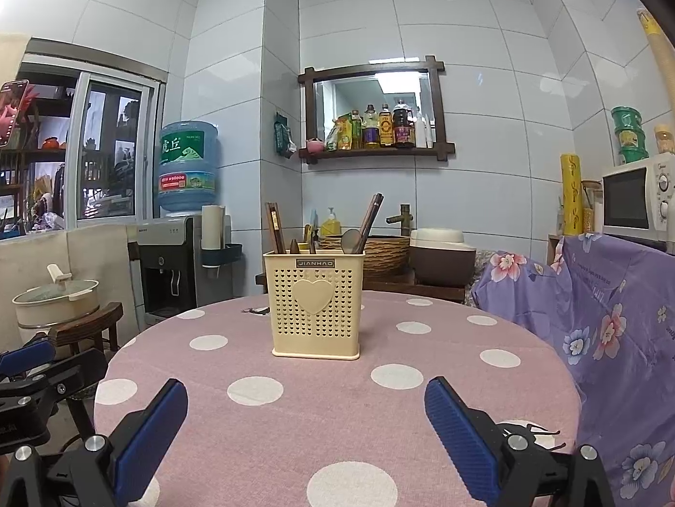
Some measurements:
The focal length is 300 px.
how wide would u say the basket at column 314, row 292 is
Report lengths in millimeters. ~130 millimeters
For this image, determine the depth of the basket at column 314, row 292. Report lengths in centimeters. ~41.1 centimeters
